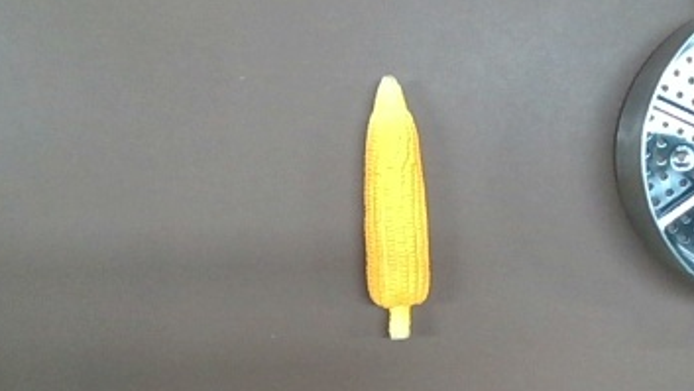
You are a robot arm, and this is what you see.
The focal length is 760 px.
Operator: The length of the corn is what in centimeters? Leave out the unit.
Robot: 21
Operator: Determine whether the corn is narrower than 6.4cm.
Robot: Yes
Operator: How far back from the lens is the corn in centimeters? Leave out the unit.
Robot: 59
